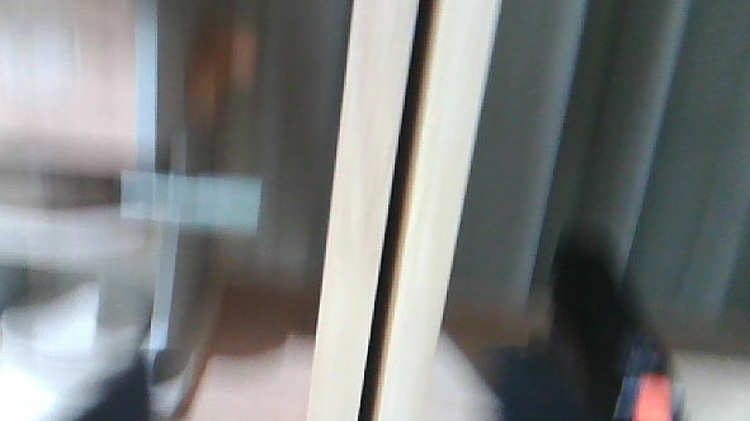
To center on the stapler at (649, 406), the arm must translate right.
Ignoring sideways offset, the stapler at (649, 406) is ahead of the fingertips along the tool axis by 15 centimeters.
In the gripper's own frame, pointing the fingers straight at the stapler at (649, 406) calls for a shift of 16 centimeters right and 12 centimeters down.
